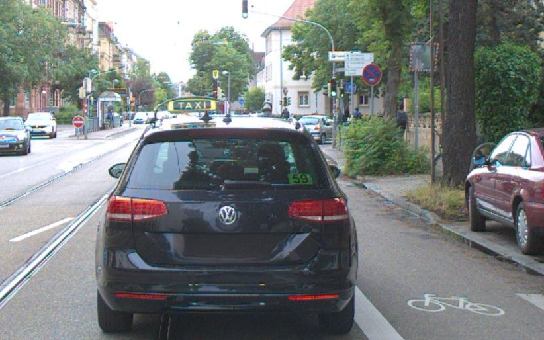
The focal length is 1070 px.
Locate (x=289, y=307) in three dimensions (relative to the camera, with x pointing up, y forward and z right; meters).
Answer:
(-0.79, 6.56, 0.10)

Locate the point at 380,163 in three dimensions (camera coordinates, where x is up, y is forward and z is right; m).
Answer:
(0.17, 27.94, 2.81)

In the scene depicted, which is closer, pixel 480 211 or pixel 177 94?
pixel 177 94

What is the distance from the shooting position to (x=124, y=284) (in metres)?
6.39

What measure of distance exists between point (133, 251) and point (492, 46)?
28.1 metres

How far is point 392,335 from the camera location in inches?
294

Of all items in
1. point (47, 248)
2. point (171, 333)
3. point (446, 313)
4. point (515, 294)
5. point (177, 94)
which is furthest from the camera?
point (47, 248)

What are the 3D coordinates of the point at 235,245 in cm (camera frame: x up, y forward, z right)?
(-43, 650, -22)

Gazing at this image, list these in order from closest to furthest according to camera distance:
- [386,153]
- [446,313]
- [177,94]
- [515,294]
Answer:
[177,94] → [446,313] → [515,294] → [386,153]

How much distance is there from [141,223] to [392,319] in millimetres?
2425

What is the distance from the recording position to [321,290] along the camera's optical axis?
646cm

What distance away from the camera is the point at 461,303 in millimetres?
9029

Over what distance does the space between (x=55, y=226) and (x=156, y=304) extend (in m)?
8.10

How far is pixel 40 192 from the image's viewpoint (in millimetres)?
20125

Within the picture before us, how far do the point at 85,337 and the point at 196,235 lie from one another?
87 centimetres

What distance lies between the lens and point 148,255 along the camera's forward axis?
6392 millimetres

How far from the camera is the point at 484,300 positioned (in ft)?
30.5

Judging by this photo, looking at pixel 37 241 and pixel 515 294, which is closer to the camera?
pixel 515 294

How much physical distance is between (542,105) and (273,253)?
30.7 meters

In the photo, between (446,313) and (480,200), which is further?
(480,200)

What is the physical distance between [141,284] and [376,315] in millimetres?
2494

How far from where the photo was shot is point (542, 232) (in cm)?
1257

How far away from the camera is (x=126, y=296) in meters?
6.46
